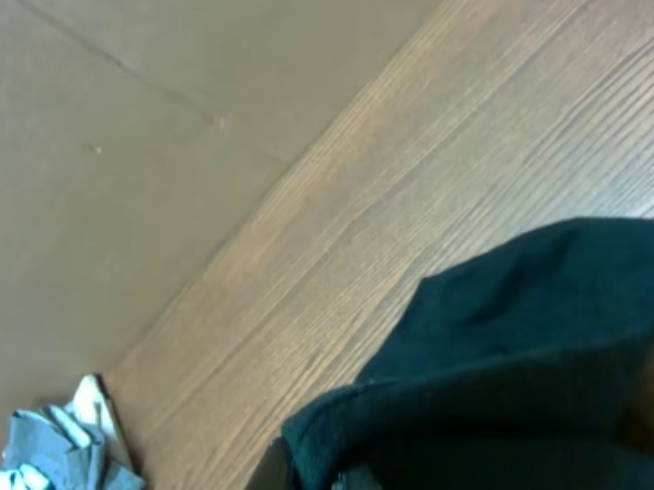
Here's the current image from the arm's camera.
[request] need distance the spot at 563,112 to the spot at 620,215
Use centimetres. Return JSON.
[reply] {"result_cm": 12.7}
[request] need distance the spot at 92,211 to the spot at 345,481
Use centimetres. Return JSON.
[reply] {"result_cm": 70.1}
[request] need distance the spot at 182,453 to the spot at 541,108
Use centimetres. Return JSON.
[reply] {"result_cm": 58.7}
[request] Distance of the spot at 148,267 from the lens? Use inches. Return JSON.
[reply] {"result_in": 31.8}
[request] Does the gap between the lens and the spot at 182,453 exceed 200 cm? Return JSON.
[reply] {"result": false}
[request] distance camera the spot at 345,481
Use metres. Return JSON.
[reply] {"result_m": 0.075}
